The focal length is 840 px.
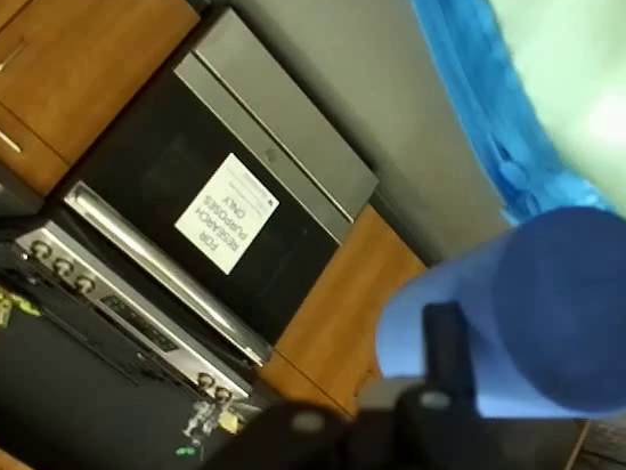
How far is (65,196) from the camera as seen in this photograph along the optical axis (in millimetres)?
2255

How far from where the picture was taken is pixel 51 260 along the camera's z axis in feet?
7.659

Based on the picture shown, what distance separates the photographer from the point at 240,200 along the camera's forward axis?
255.0 cm

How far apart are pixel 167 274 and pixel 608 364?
7.441ft

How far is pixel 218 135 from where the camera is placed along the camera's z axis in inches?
99.32

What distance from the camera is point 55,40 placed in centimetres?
232.7

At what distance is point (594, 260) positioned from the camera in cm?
15.1

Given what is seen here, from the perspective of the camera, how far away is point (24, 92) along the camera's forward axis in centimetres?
227.6

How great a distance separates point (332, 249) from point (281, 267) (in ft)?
0.670

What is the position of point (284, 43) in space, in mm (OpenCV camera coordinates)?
(-78, -561, 2513)

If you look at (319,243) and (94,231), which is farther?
(319,243)

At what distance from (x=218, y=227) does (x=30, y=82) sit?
0.625 meters

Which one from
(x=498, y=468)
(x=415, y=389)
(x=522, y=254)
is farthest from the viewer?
(x=522, y=254)

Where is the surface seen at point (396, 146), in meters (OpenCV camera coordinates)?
(0.263, -0.276, 2.616)

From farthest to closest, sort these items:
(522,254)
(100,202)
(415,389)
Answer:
1. (100,202)
2. (522,254)
3. (415,389)

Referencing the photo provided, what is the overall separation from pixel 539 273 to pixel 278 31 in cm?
240.7

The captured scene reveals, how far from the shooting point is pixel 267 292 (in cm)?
259.1

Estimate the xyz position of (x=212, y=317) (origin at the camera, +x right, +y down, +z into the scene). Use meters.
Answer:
(-0.282, 0.238, 2.430)

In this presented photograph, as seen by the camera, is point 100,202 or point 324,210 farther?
point 324,210

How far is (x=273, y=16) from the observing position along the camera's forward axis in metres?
2.443

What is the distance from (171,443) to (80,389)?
0.353m

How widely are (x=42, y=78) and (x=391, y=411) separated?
2331 mm

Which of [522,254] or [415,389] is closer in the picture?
[415,389]
